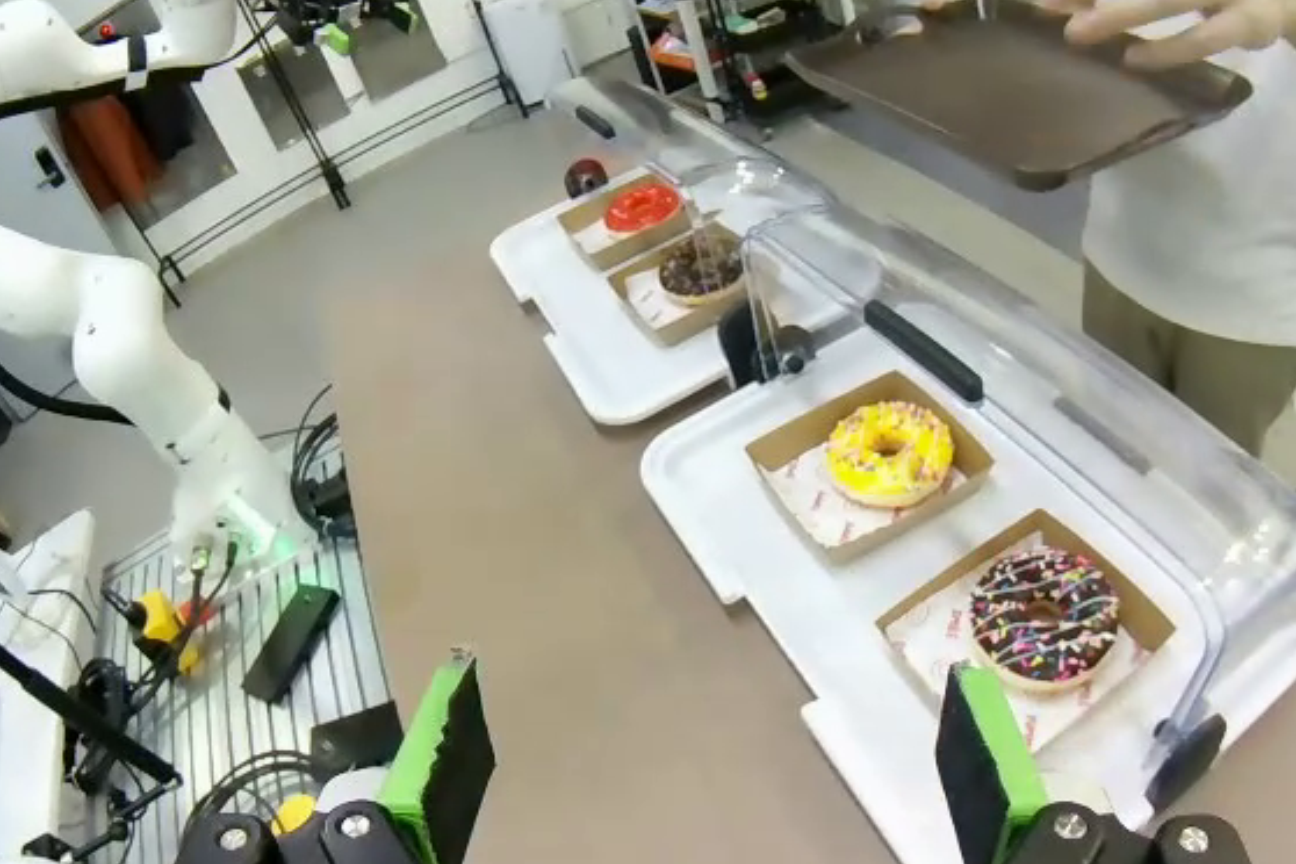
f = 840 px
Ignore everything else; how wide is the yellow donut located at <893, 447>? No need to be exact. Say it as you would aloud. ninety-two millimetres
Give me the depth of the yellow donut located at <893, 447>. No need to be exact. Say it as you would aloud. six hundred twenty millimetres
